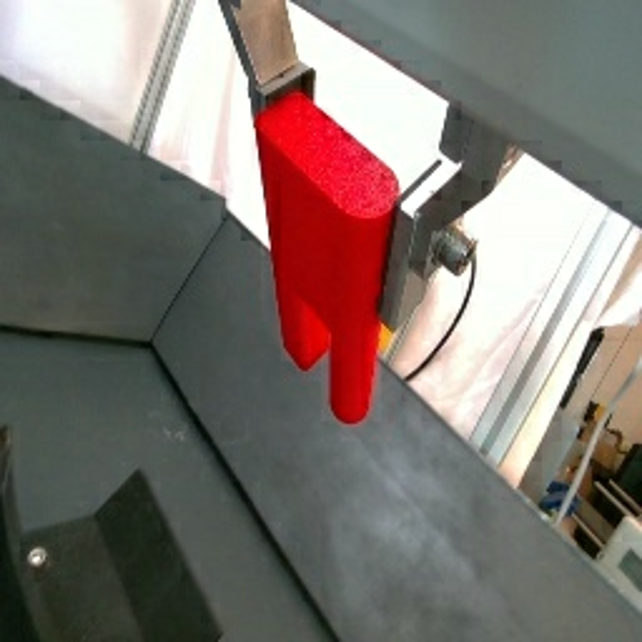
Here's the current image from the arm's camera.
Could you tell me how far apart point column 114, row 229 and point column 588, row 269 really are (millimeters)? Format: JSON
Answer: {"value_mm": 564}
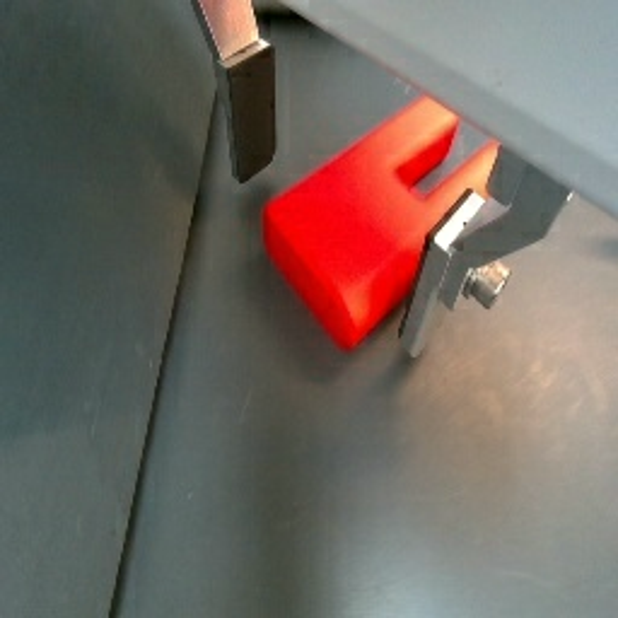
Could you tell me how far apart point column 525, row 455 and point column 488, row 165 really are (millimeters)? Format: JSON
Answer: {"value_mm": 89}
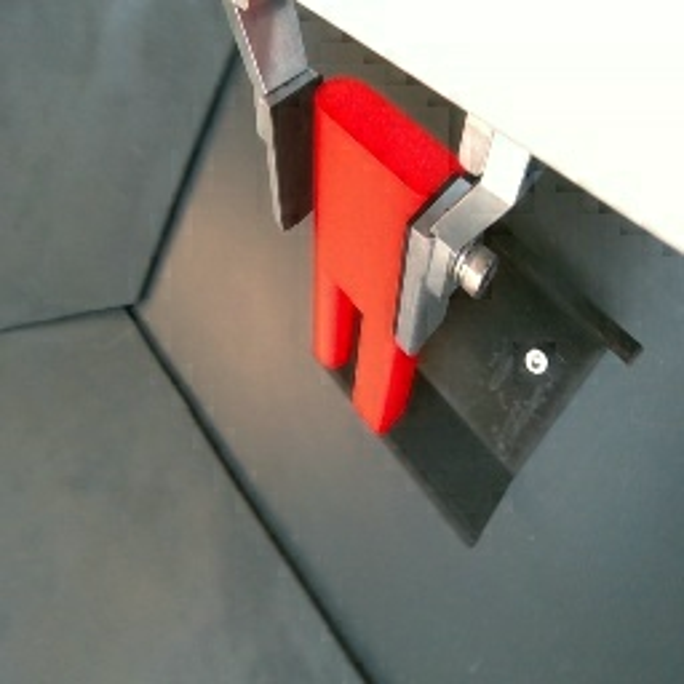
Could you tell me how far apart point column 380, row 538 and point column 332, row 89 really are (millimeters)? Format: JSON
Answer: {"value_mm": 218}
